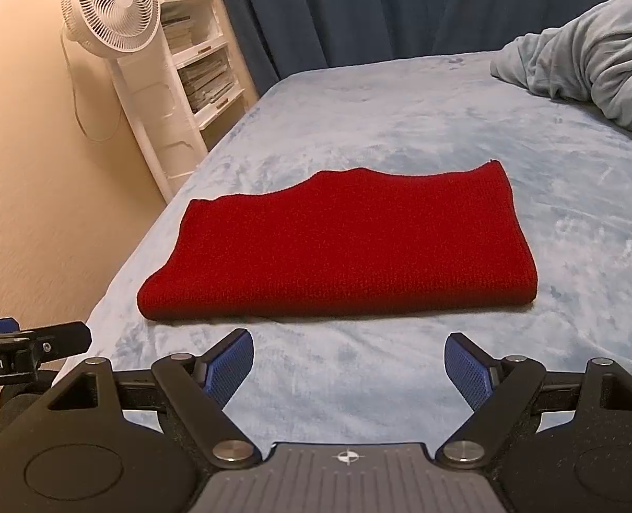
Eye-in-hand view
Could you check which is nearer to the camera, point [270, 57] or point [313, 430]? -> point [313, 430]
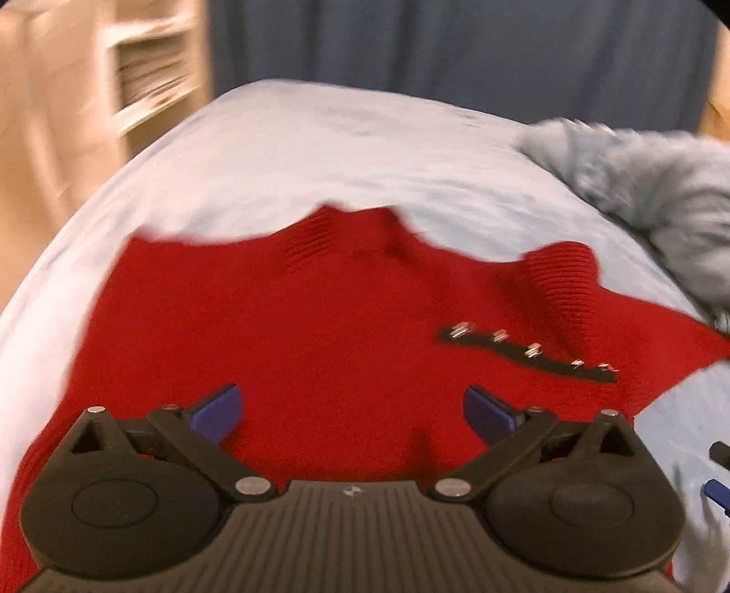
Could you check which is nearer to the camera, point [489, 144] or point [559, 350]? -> point [559, 350]
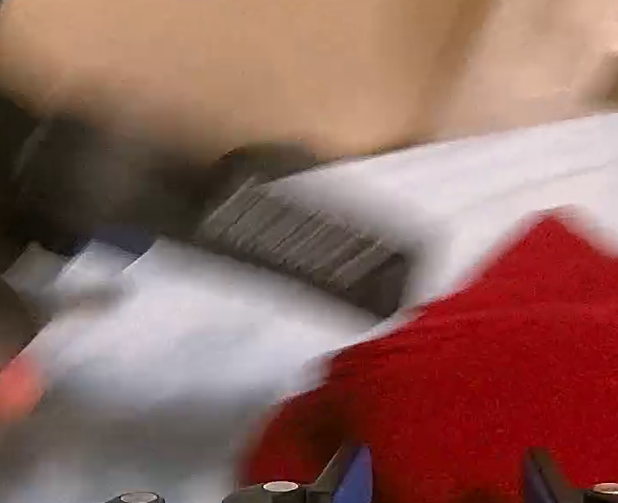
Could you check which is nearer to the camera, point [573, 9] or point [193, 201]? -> point [193, 201]
